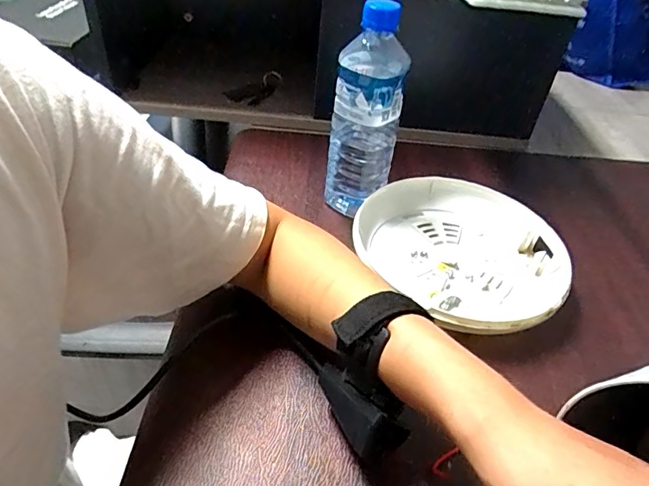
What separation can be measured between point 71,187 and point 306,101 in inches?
19.11

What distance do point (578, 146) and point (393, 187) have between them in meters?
0.37

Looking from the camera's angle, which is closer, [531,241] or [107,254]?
[107,254]

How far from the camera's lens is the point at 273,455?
324mm

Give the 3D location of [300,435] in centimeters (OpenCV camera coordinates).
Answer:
(-1.7, 13.8, 33.6)

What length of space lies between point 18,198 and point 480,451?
0.814ft

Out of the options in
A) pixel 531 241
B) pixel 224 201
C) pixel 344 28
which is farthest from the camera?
pixel 344 28

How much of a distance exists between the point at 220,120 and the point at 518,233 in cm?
41.3

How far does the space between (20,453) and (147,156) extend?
177 millimetres

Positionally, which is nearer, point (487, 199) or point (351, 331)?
point (351, 331)

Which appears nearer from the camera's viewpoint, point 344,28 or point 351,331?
point 351,331

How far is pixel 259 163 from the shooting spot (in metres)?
0.61

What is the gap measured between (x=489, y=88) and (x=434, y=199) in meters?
0.27

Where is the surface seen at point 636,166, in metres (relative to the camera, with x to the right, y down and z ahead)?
(0.451, -0.111, 0.677)

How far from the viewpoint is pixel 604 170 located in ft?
2.17

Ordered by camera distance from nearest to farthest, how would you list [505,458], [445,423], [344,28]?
[505,458] → [445,423] → [344,28]

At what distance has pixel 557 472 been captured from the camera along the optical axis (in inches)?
8.06

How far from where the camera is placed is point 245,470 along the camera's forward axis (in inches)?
12.37

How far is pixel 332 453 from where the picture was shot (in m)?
0.33

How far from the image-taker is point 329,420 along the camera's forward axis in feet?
1.13

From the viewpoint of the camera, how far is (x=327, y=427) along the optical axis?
342 mm

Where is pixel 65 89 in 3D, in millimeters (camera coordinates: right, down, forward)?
(-136, -81, 243)

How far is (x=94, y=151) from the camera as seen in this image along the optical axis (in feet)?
0.83
